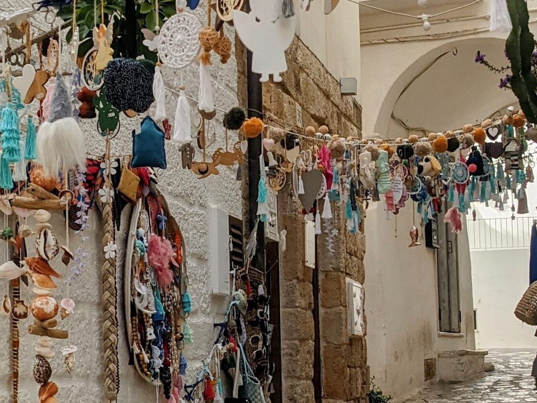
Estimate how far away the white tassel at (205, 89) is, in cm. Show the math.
Edge pixels: (204, 64), (207, 114)
Physical size ~ 12.3 cm
Size in the image = sqrt((207 - 204)**2 + (114 - 64)**2) = 50 px
Focal length ~ 930 px
Distance from the camera = focal length * physical size / size in the image = 930 * 12.3 / 50 = 228.8 cm
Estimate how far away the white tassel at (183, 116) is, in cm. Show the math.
Edge pixels: (182, 89), (182, 144)
Physical size ~ 13.4 cm
Size in the image = 144 - 89 = 55 px
Distance from the camera = focal length * physical size / size in the image = 930 * 13.4 / 55 = 226.6 cm
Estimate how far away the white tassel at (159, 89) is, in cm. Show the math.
Edge pixels: (156, 65), (160, 121)
Physical size ~ 13.0 cm
Size in the image = sqrt((160 - 156)**2 + (121 - 65)**2) = 56 px
Distance from the camera = focal length * physical size / size in the image = 930 * 13.0 / 56 = 215.9 cm
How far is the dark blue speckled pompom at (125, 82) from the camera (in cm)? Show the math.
Edge pixels: (124, 57), (124, 110)
Physical size ~ 12.5 cm
Size in the image = 110 - 57 = 53 px
Distance from the camera = focal length * physical size / size in the image = 930 * 12.5 / 53 = 219.3 cm
